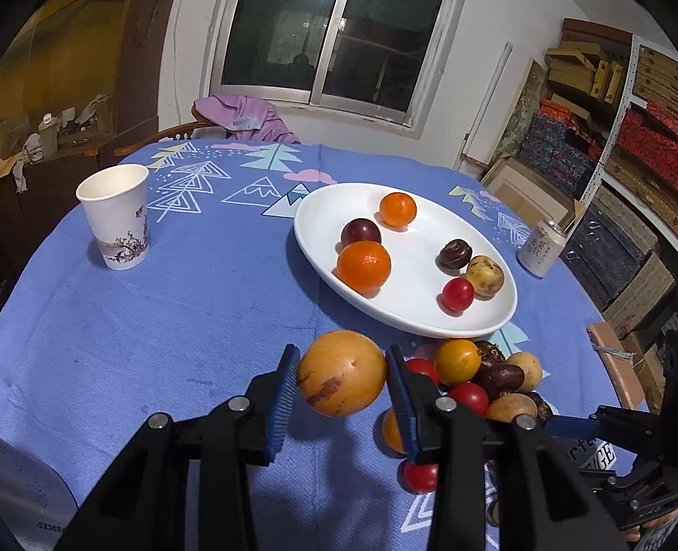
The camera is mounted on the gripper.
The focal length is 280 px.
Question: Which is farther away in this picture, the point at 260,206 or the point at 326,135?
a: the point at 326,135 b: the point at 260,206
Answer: a: the point at 326,135

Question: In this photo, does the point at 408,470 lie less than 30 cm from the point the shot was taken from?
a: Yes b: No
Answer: a: Yes

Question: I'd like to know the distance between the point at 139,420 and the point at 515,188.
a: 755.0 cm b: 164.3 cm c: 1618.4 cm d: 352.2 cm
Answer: b: 164.3 cm

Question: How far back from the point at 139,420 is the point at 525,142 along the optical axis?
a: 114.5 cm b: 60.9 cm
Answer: a: 114.5 cm

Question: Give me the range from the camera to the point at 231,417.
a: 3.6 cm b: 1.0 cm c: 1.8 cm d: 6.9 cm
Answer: d: 6.9 cm

